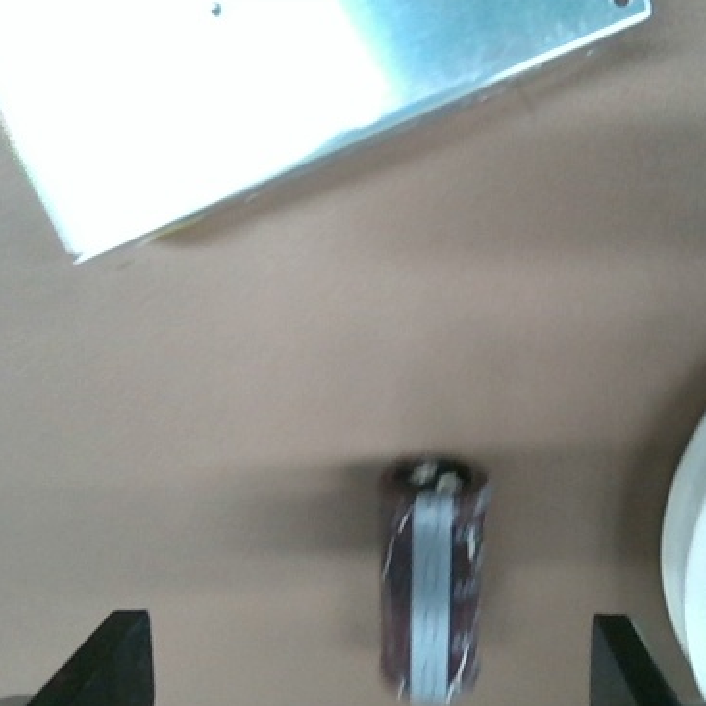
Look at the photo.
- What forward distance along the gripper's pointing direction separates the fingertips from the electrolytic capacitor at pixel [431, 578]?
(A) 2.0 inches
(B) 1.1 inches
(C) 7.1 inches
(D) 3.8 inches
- (B) 1.1 inches
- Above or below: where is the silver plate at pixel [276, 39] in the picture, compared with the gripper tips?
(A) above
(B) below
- (A) above
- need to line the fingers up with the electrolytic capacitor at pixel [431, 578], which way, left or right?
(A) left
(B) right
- (B) right
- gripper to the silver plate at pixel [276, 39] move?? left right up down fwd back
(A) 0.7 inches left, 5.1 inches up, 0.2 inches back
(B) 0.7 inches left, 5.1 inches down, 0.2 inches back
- (A) 0.7 inches left, 5.1 inches up, 0.2 inches back
